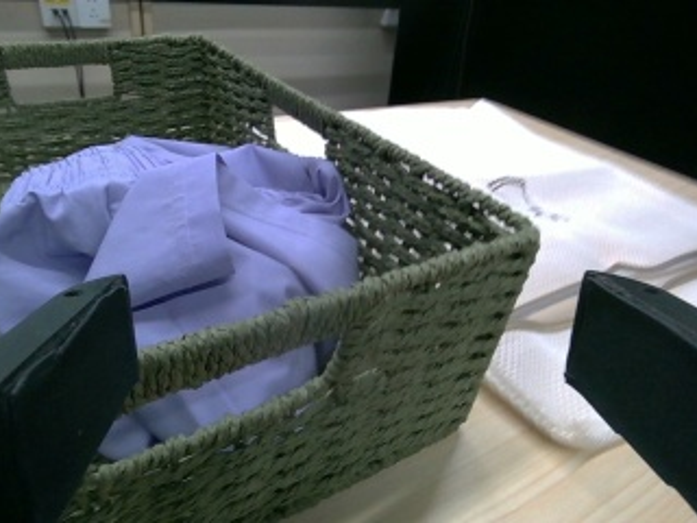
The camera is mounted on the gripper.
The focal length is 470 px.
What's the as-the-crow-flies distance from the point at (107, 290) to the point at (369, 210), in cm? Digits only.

20

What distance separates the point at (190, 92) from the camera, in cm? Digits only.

44

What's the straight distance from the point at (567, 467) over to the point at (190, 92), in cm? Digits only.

42

